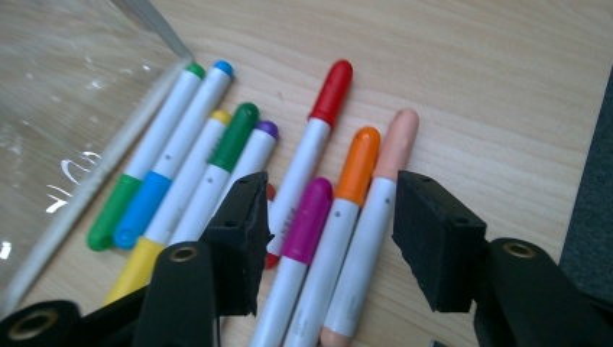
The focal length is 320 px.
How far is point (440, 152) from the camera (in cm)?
18.7
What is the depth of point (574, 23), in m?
0.204
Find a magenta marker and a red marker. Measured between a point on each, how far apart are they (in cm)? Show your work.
Magenta marker: at (311, 217), depth: about 17.1 cm
Red marker: at (328, 94), depth: about 19.3 cm
Offset in the image plane: about 7.3 cm
Depth offset = 19.3 - 17.1 = 2.2 cm
Total distance = sqrt(offset in the image plane^2 + depth offset^2) = sqrt(7.3^2 + 2.2^2) = 7.6 cm
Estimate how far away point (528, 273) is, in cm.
6.1
